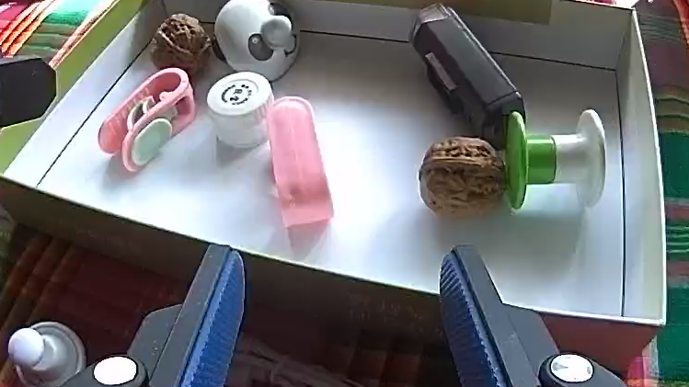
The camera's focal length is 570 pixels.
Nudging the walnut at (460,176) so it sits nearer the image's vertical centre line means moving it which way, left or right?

Left.

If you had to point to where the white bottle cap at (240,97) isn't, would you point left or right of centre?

Right.

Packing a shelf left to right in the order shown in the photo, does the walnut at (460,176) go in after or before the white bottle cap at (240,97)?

After.

